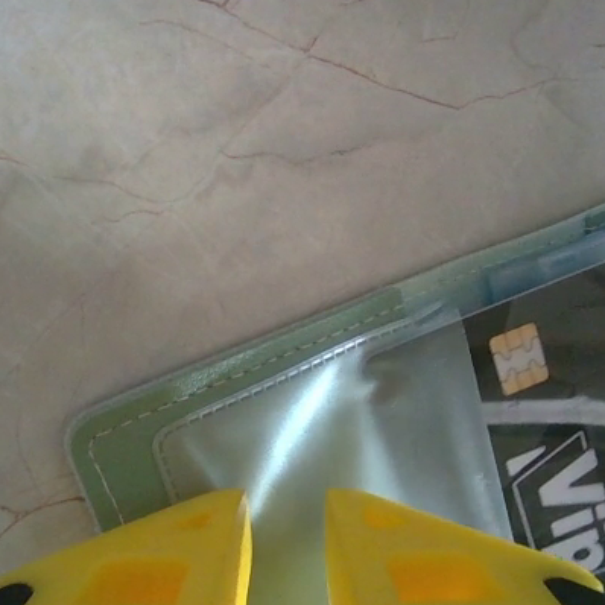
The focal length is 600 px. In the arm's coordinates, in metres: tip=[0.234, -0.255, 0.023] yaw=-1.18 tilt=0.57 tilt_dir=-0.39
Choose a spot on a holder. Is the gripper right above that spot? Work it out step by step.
Holder: at (303, 414)
Spot straight below the gripper: (268, 505)
Offset right in the image ≈ 0.006 m
Offset up in the image ≈ 0.015 m
Image right, in the arm's axes = (cos(yaw), sin(yaw)) = (cos(-1.18), sin(-1.18)) = (0.381, -0.925)
Image up, in the arm's axes = (-sin(yaw), cos(yaw)) = (0.925, 0.381)
Move = offset right × image right + offset up × image up = 0.006 × (0.381, -0.925) + 0.015 × (0.925, 0.381) = (0.016, 0.000) m
Goal = tip + move = (0.234, -0.255) + (0.016, 0.000) = (0.250, -0.255) m
Distance to move = √(0.016² + 0.000²) = 0.016 m
Lined up (within 0.02 m)? 0.016 < 0.02, so yes
